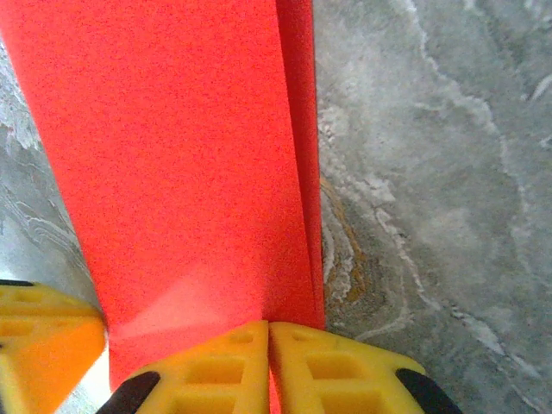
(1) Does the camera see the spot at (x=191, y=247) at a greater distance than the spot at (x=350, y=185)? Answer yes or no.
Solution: yes
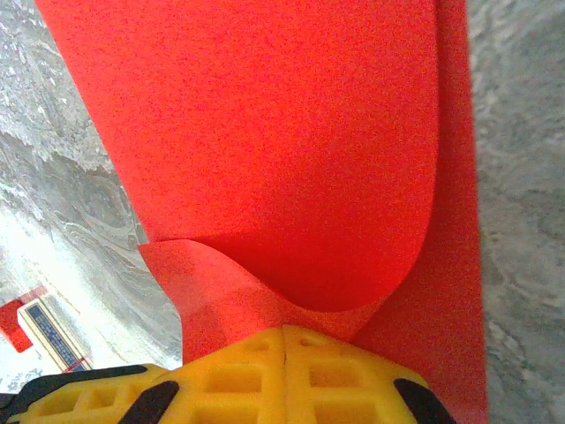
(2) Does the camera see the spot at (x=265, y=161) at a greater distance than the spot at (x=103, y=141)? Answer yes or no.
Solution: no
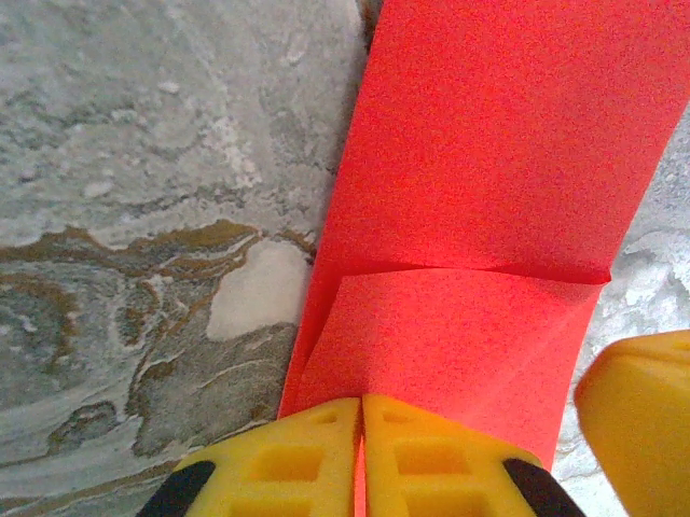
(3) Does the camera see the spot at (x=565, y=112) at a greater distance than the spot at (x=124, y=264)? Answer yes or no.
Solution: yes
